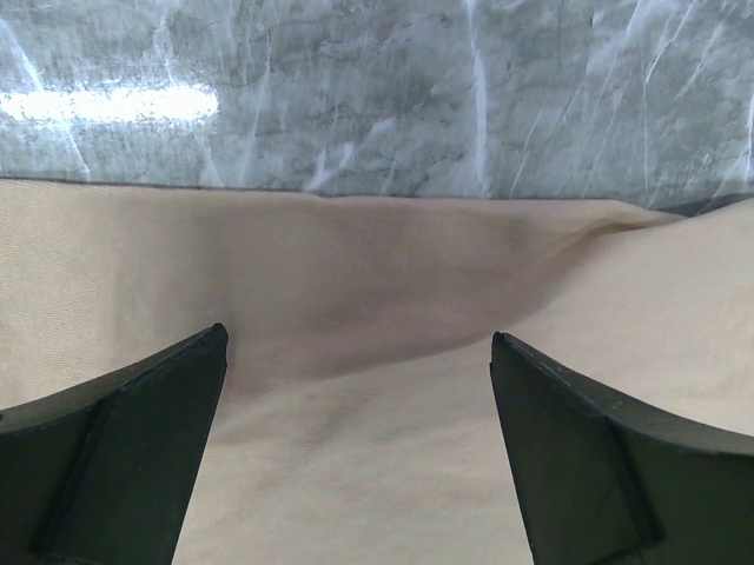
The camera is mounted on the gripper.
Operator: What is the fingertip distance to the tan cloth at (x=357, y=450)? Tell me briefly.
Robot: About 63 mm straight-line.
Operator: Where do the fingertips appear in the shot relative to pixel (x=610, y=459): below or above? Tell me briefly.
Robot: In the shot, the fingertips are above pixel (x=610, y=459).
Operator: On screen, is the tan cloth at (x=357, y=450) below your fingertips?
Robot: Yes.
